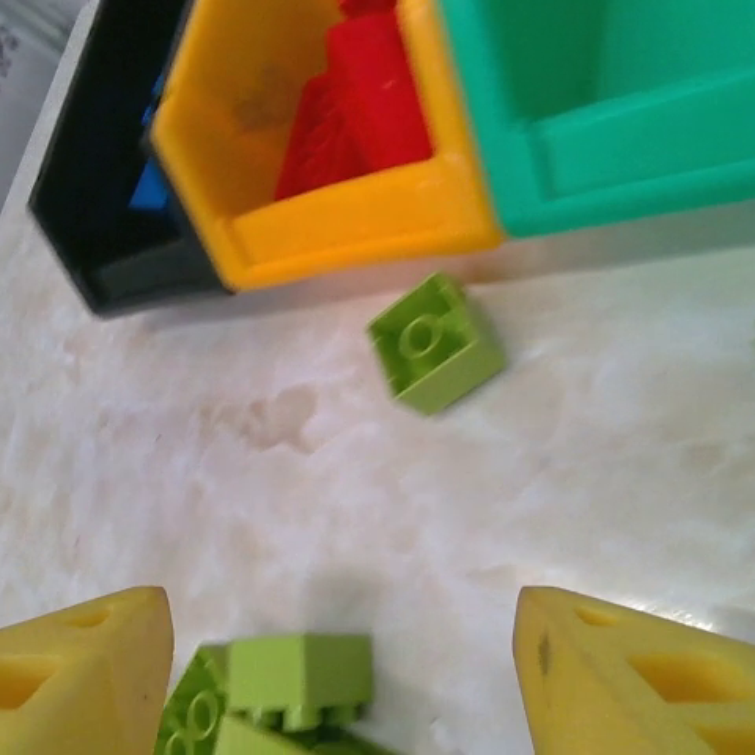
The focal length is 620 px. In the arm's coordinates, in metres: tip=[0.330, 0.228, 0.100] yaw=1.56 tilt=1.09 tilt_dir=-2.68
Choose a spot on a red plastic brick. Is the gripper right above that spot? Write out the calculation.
Red plastic brick: pixel (368, 66)
Going straight down, the gripper lands at: (580, 643)
Gap right in the picture ~ -0.020 m
Gap up in the picture ~ 0.183 m
Picture right, in the arm's axes = (cos(yaw), sin(yaw)) = (cos(1.56), sin(1.56)) = (0.011, 1.000)
Picture up, in the arm's axes = (-sin(yaw), cos(yaw)) = (-1.000, 0.011)
Move = gap right * picture right + gap up * picture up = -0.020 * (0.011, 1.000) + 0.183 * (-1.000, 0.011) = (-0.183, -0.018) m
Goal = tip + move = (0.330, 0.228) + (-0.183, -0.018) = (0.147, 0.210) m
Length of the move = sqrt((-0.183)**2 + (-0.018)**2) = 0.184 m
Lined up (within 0.02 m)? 0.184 >= 0.02, so no
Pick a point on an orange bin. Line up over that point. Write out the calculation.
Orange bin: pixel (247, 58)
Going straight down, the gripper lands at: (580, 643)
Gap right in the picture ~ -0.068 m
Gap up in the picture ~ 0.214 m
Picture right, in the arm's axes = (cos(yaw), sin(yaw)) = (cos(1.56), sin(1.56)) = (0.011, 1.000)
Picture up, in the arm's axes = (-sin(yaw), cos(yaw)) = (-1.000, 0.011)
Move = gap right * picture right + gap up * picture up = -0.068 * (0.011, 1.000) + 0.214 * (-1.000, 0.011) = (-0.215, -0.066) m
Goal = tip + move = (0.330, 0.228) + (-0.215, -0.066) = (0.115, 0.162) m
Length of the move = sqrt((-0.215)**2 + (-0.066)**2) = 0.225 m
Lined up before moving (within 0.02 m)? 0.225 >= 0.02, so no
